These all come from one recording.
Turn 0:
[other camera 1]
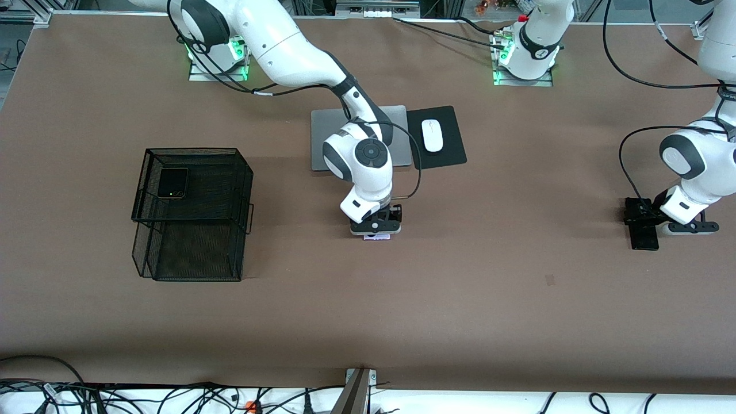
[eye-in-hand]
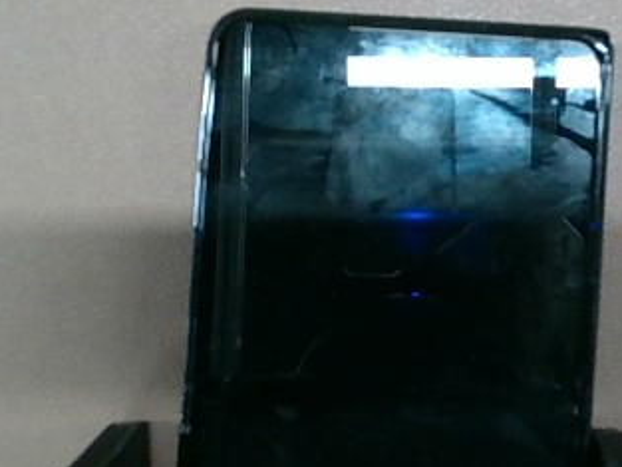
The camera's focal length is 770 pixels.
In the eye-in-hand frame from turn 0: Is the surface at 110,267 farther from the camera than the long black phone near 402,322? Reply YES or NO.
YES
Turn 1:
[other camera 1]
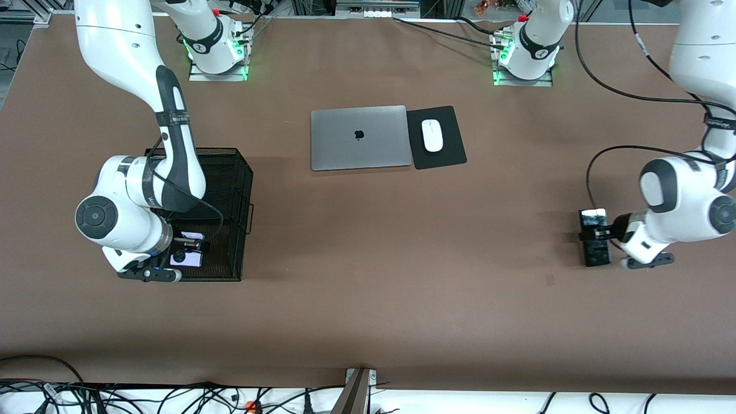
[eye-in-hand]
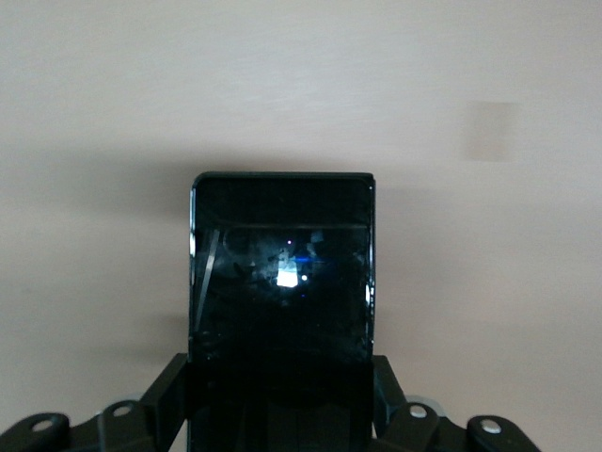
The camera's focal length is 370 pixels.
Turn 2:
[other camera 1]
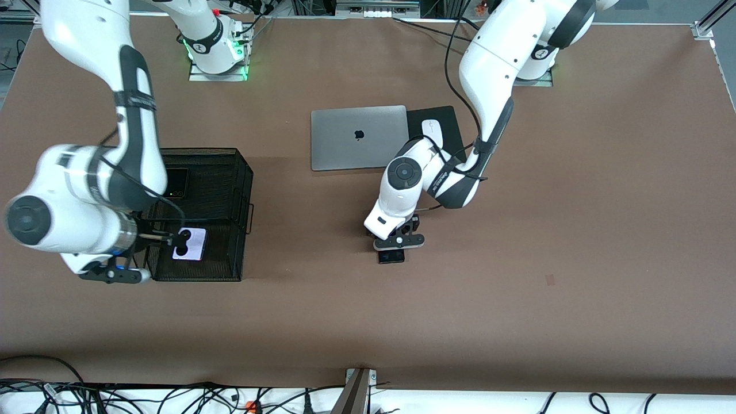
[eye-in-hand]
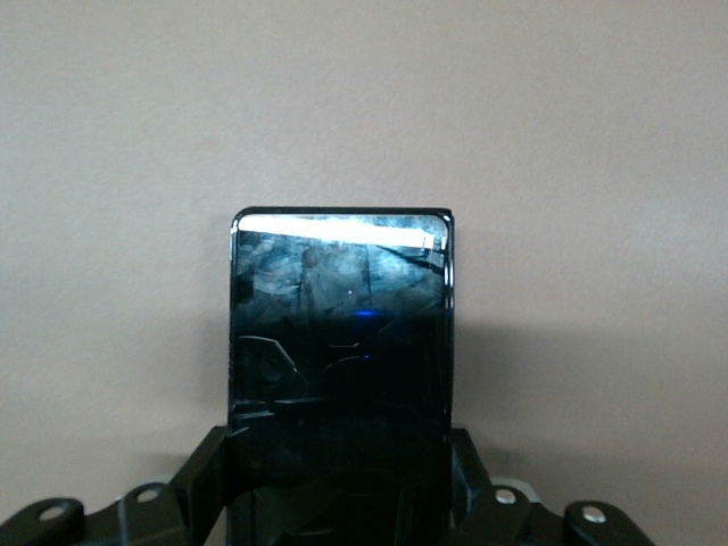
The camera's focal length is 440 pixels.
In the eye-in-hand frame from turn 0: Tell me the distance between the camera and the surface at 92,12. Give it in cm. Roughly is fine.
15 cm
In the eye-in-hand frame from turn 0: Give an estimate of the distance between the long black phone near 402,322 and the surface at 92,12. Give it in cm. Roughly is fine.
8 cm
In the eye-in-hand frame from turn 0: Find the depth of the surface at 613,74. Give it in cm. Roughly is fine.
12 cm
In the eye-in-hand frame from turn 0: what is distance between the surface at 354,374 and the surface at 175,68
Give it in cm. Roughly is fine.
6 cm
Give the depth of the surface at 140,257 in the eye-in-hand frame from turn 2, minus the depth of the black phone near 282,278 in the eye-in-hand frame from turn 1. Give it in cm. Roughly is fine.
2 cm
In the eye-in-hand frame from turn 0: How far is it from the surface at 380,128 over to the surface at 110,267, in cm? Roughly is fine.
6 cm
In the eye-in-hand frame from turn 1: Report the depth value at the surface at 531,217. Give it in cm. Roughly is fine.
20 cm
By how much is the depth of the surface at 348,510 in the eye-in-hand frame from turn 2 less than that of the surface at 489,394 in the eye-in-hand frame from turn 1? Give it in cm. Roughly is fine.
10 cm
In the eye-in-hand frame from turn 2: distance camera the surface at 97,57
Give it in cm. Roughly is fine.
15 cm
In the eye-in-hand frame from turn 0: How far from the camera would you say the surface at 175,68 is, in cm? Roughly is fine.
14 cm
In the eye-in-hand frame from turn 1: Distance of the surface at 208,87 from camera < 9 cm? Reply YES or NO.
NO
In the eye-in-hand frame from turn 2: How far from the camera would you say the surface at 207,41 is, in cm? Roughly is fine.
15 cm
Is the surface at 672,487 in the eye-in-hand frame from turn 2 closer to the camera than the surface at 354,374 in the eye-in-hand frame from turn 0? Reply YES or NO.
NO
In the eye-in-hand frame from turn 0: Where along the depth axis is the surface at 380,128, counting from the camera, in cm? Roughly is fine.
13 cm
